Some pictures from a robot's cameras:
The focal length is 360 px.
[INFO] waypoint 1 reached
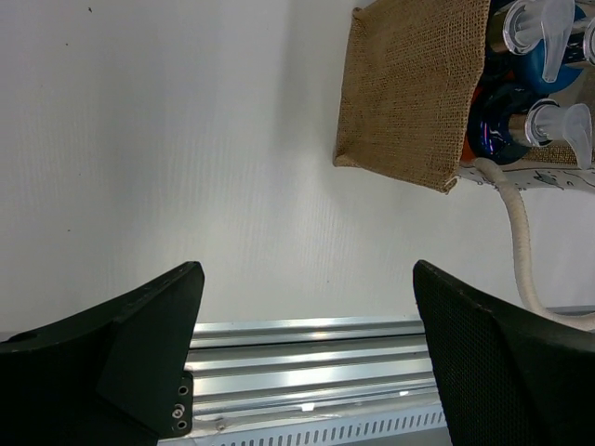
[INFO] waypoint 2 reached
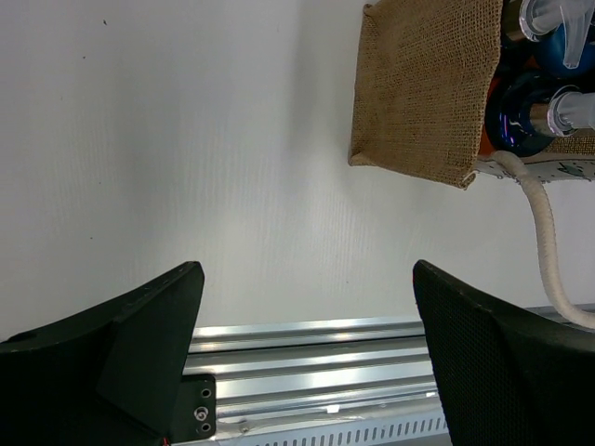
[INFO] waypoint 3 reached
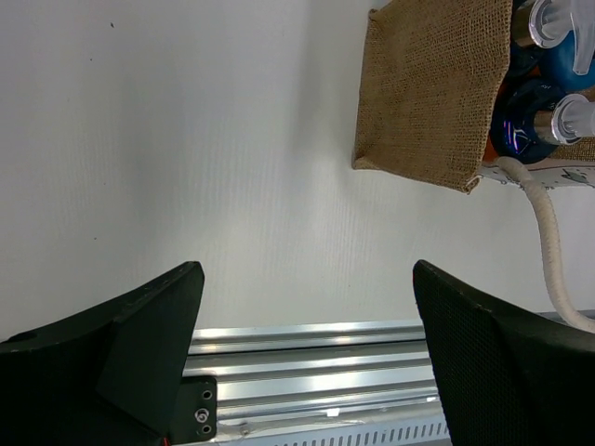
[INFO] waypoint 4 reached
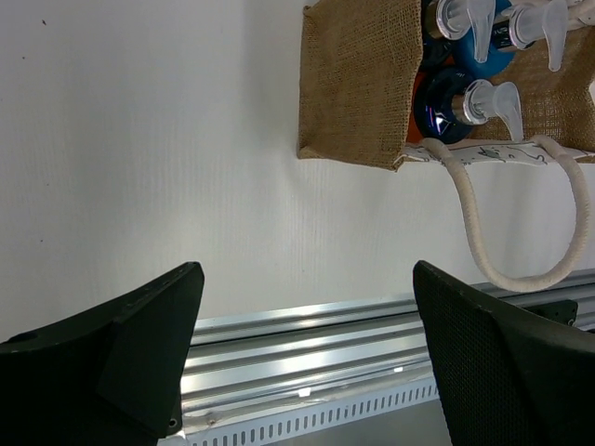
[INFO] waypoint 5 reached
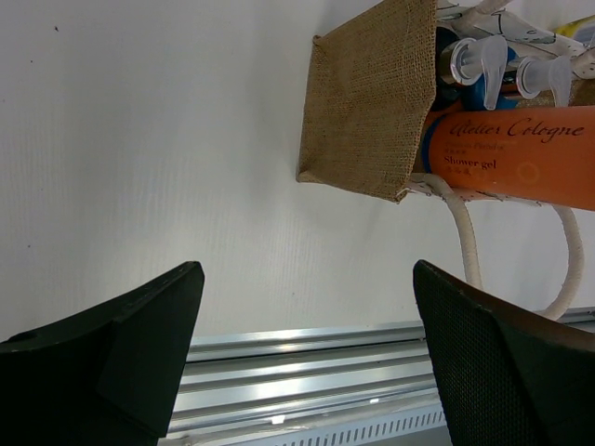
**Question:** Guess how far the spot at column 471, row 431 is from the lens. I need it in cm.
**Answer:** approximately 9.6 centimeters

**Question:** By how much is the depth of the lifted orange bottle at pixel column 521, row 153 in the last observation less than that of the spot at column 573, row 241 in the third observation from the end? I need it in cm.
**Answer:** 24.0 centimeters

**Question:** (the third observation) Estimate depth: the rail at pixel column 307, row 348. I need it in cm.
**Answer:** approximately 38.5 centimeters

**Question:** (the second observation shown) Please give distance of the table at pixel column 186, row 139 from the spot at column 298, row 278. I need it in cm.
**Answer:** approximately 16.7 centimeters

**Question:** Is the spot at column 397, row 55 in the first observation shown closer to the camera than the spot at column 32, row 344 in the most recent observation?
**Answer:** no

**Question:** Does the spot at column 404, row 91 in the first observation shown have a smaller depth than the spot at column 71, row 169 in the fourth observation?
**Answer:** yes

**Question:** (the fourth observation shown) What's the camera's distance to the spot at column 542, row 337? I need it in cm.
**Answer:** approximately 7.3 centimeters

